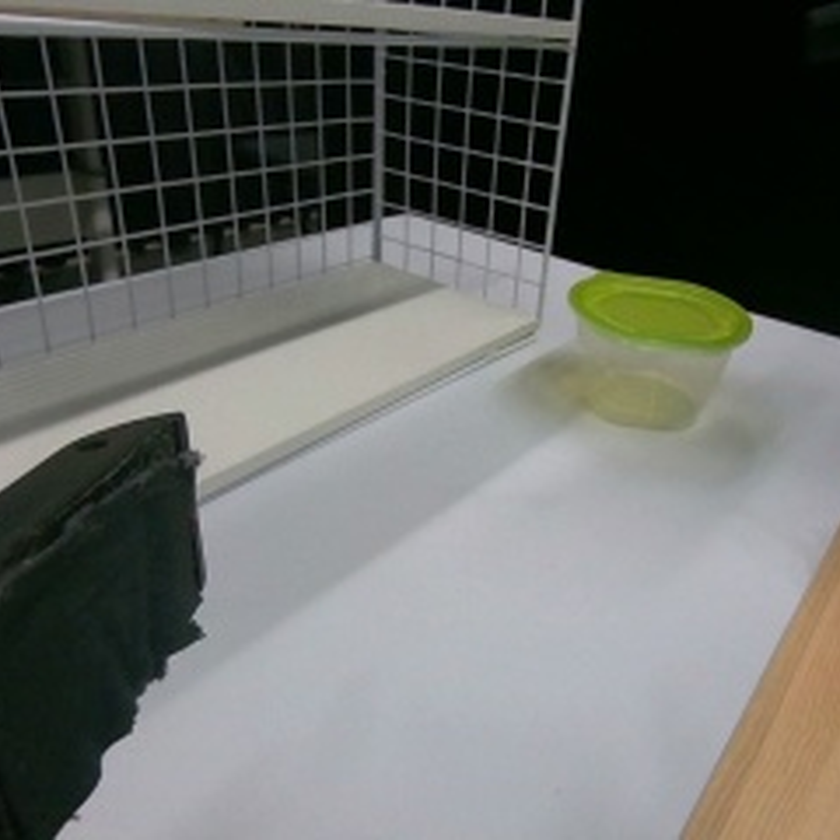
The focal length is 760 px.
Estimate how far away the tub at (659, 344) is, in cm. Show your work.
Physical size: about 8.1 cm
Edges: (576, 336), (723, 369)
Apparent size = sqrt((723 - 576)^2 + (369 - 336)^2) = 151 px
Distance from the camera = focal length * physical size / apparent size = 760 * 8.1 / 151 = 40.8 cm
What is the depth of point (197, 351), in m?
0.432
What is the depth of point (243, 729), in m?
0.237
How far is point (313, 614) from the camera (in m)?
0.283
